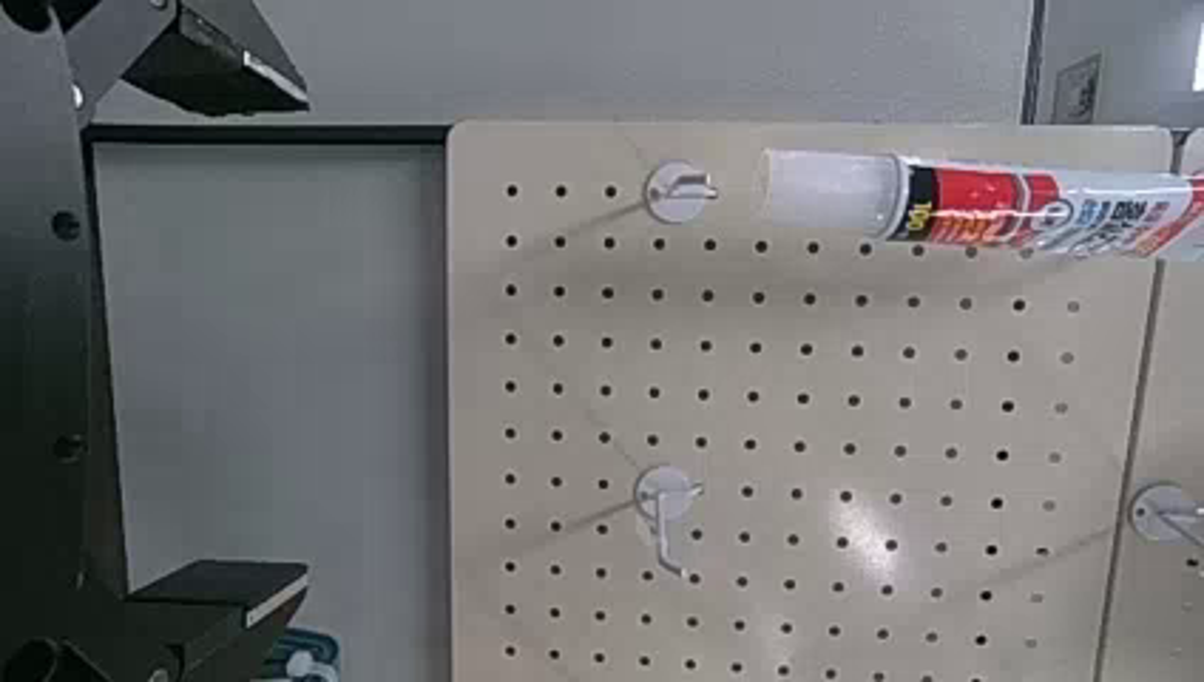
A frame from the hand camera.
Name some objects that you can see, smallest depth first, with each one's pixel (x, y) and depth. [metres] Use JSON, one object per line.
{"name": "white red glue tube", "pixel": [878, 197], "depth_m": 0.242}
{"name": "white pegboard hook", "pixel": [677, 191], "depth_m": 0.345}
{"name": "white pegboard hook", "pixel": [1162, 512], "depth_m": 0.346}
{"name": "beige pegboard", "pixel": [694, 439], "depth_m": 0.366}
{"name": "white pegboard hook", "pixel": [663, 495], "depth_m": 0.367}

